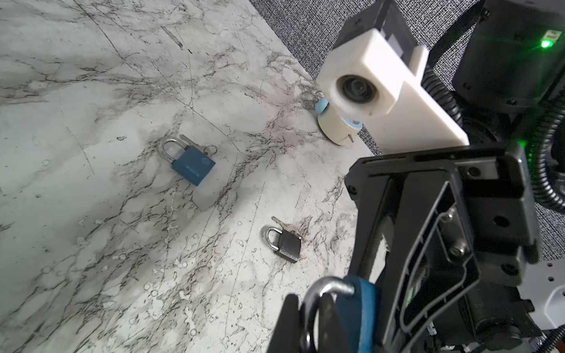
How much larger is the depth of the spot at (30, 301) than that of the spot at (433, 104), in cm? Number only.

8.4

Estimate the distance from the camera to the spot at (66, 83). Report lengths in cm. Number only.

29.6

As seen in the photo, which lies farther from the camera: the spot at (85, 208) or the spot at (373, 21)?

spot at (85, 208)

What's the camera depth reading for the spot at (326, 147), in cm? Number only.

51.1

